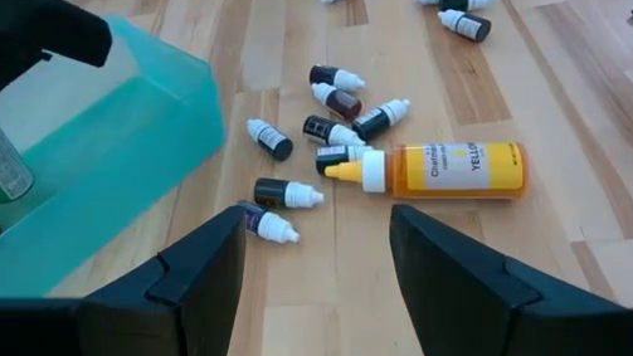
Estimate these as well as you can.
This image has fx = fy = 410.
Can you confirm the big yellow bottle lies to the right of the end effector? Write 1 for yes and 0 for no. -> 1
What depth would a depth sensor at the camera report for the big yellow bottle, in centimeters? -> The range from the camera to the big yellow bottle is 24.5 cm.
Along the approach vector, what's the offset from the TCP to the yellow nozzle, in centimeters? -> The remaining forward travel before the fingers are even with the yellow nozzle is 15.6 cm.
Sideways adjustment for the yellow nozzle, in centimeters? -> The lateral move that lines the hand up with the yellow nozzle is 3.2 cm right.
